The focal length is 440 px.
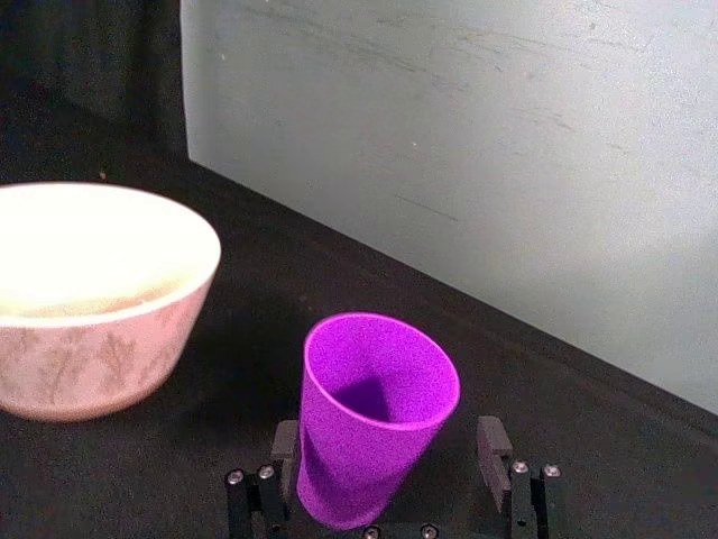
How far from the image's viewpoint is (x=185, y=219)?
0.263m

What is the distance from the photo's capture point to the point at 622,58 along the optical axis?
1.752 ft

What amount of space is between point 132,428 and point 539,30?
2.048ft

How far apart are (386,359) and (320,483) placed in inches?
2.43

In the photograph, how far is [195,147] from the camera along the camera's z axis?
3.088 feet

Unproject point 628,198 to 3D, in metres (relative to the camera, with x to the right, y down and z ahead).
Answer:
(0.360, -0.096, 0.583)

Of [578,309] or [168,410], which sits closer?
[168,410]

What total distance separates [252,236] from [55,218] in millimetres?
180

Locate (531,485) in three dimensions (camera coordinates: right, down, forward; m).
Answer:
(0.053, 0.066, 0.135)

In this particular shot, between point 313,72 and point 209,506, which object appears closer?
point 209,506

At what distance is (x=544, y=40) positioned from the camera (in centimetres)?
56.6

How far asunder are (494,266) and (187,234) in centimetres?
55.2

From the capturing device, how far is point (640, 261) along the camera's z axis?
23.76 inches

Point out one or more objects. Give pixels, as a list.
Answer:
- cup (376, 417)

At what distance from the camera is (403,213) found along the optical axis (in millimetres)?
756

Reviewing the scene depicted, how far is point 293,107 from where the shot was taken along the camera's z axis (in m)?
0.782

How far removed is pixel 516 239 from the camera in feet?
2.223

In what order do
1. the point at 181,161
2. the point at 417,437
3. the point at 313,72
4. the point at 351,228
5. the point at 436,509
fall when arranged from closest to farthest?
the point at 417,437, the point at 436,509, the point at 181,161, the point at 313,72, the point at 351,228
